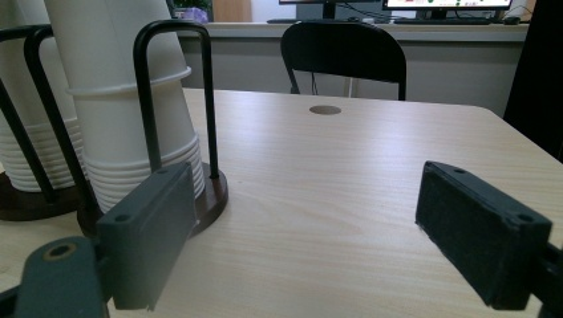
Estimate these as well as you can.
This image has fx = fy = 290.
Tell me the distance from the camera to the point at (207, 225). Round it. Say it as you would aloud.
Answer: twenty centimetres
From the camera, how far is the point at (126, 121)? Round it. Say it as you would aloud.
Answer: sixteen centimetres
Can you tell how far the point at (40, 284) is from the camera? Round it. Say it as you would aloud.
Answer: five centimetres
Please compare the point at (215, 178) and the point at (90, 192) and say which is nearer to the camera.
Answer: the point at (90, 192)
